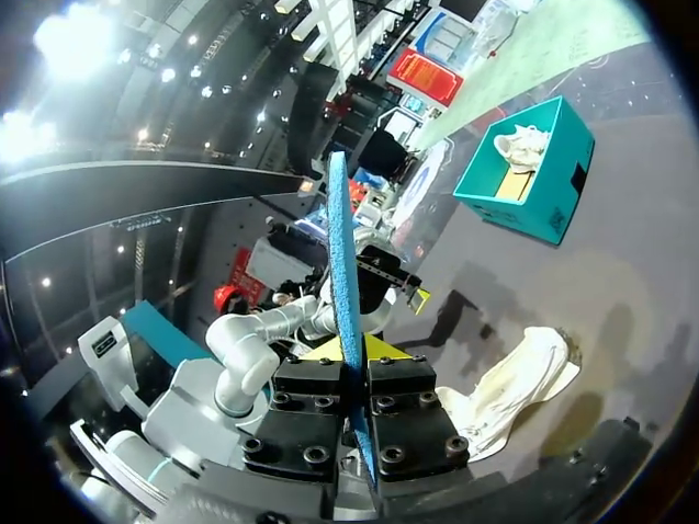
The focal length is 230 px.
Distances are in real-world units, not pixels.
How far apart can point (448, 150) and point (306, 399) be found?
529.3 cm

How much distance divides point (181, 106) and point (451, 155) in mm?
6292

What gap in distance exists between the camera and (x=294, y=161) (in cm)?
700.8

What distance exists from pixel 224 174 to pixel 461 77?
26.114 ft

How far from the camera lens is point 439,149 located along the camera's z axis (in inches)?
187.75

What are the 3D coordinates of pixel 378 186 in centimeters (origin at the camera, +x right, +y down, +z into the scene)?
(94.0, -249.1, 739.8)

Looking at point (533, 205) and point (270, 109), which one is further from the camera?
point (270, 109)

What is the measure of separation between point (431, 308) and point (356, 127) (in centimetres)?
747.5

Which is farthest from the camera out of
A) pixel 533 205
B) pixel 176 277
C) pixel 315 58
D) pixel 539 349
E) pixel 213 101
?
pixel 176 277

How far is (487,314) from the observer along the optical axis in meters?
0.466

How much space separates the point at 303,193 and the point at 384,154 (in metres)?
2.971

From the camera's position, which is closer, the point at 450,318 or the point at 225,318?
the point at 225,318

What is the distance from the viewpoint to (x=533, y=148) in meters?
0.380

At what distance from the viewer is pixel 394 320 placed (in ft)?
3.216

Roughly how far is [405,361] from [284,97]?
823.8cm

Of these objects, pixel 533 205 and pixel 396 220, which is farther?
pixel 396 220

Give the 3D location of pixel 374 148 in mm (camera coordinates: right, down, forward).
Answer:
(745, -3394, 6354)

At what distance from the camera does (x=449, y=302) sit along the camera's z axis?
0.655 metres

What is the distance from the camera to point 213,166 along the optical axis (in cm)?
540.1

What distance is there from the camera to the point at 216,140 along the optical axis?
510.0cm

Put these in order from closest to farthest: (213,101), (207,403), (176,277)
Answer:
1. (207,403)
2. (213,101)
3. (176,277)

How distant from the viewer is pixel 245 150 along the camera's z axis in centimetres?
622.9

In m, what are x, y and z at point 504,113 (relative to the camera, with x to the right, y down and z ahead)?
(2.244, -2.132, 2.295)
